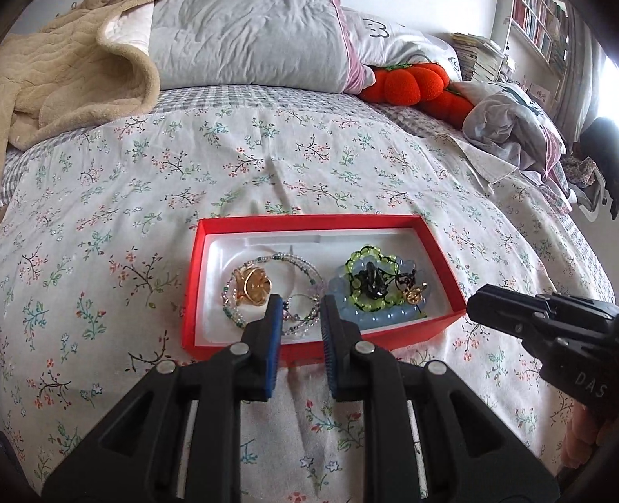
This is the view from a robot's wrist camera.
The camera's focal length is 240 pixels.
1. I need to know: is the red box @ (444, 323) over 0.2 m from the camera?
No
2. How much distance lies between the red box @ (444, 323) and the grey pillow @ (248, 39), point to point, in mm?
689 mm
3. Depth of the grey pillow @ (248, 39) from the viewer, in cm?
41.7 cm
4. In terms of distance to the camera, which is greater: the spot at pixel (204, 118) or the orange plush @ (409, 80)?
The orange plush @ (409, 80)
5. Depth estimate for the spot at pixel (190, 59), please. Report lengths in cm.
40.4 cm
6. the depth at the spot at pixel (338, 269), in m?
0.163 m
